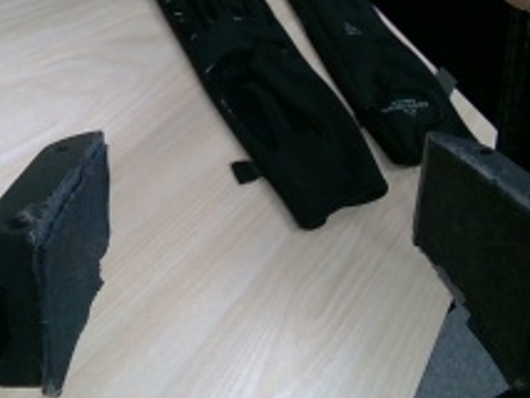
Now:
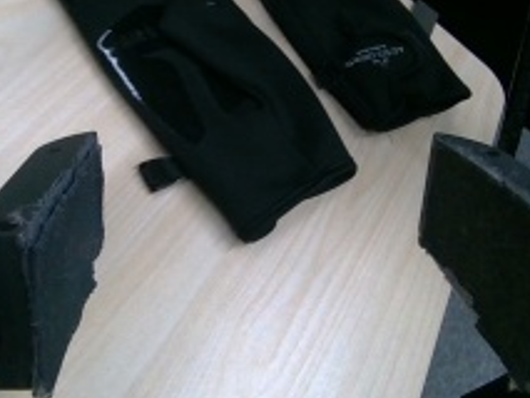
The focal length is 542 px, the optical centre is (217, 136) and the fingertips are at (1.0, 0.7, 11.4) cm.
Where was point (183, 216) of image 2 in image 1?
[262, 204]
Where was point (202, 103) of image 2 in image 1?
[277, 125]
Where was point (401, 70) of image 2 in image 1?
[426, 120]
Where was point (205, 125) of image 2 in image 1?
[278, 141]
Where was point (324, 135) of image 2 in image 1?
[365, 160]
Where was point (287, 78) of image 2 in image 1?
[338, 114]
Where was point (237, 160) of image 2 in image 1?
[302, 169]
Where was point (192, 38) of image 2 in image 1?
[271, 77]
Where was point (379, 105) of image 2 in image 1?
[407, 145]
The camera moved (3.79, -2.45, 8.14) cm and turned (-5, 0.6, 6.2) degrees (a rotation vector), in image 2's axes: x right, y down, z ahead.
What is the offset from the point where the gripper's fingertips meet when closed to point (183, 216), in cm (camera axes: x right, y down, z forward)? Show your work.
Match in image 1: (262, 204)
Lens distortion: small
Corrected for the turn = (262, 204) rotated by (5, -0.6, -6.2) degrees = (260, 152)
Parallax in x = 260 − 183 = 77 px
Pixels from centre = 260 − 217 = 43 px
Depth = (focal length × move right − pixels from centre × move ahead) / parallax = (542 × 3.79 − 43 × 8.14) / 77 = (2054.18 − 350.02) / 77 = 1704.16 / 77 = 22.1 cm
Right of the camera = (x − centre x) × depth / focal length = (183 − 217) × 22.1 / 542 = -1.4 cm
Down from the camera = (y − centre y) × depth / focal length = (216 − 136) × 22.1 / 542 = 3.3 cm
Offset = (right, down, depth) − fingertips = (-1.4, 3.3, 22.1) − (1.0, 0.7, 11.4) = (-2.4, 2.6, 10.7) cm
Would the fingertips close on that exact spot? no
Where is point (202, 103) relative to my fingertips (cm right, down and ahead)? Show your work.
Match in image 1: (277, 125)
Lens distortion: small
Corrected for the turn = (277, 125) rotated by (5, -0.6, -6.2) degrees = (268, 71)
Parallax in x = 268 − 202 = 66 px
Pixels from centre = 268 − 217 = 51 px
Depth = (focal length × move right − pixels from centre × move ahead) / parallax = (542 × 3.79 − 51 × 8.14) / 66 = (2054.18 − 415.14) / 66 = 1639.04 / 66 = 24.8 cm
Right of the camera = (x − centre x) × depth / focal length = (202 − 217) × 24.8 / 542 = -0.7 cm
Down from the camera = (y − centre y) × depth / focal length = (103 − 136) × 24.8 / 542 = -1.5 cm
Offset = (right, down, depth) − fingertips = (-0.7, -1.5, 24.8) − (1.0, 0.7, 11.4) = (-1.7, -2.2, 13.4) cm
Would the fingertips close on that exact spot? no
